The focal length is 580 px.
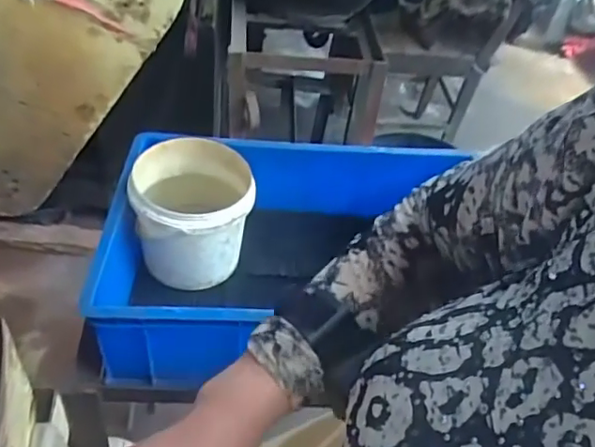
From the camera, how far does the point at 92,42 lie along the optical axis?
4.106 feet

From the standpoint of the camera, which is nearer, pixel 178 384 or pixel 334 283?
pixel 334 283

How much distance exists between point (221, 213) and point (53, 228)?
1.17 meters

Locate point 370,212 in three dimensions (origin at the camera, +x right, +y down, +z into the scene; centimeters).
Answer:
(12.0, -1.8, 96.9)

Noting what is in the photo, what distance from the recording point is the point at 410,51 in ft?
6.59

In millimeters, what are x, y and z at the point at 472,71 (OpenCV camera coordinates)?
(628, -543, 2097)

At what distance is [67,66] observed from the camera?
1287 millimetres

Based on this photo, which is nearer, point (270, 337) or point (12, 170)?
point (270, 337)

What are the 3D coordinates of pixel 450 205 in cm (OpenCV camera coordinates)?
(9.9, -1.2, 37.5)

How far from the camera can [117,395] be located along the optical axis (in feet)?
2.31

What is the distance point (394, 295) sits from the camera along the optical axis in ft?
1.29

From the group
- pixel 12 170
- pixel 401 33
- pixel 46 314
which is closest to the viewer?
pixel 12 170

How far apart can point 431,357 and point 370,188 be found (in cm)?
68.0

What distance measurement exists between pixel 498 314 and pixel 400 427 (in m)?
0.07

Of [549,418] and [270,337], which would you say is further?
[270,337]

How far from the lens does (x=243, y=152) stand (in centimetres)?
87.2

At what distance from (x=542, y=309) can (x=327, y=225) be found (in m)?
0.75

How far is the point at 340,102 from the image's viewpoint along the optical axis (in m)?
2.69

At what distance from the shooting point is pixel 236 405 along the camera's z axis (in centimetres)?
34.5

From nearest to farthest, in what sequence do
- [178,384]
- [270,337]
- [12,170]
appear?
1. [270,337]
2. [178,384]
3. [12,170]

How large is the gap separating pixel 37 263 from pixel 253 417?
1568 mm

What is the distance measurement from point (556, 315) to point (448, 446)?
2.58 inches

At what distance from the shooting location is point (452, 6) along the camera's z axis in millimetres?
1860
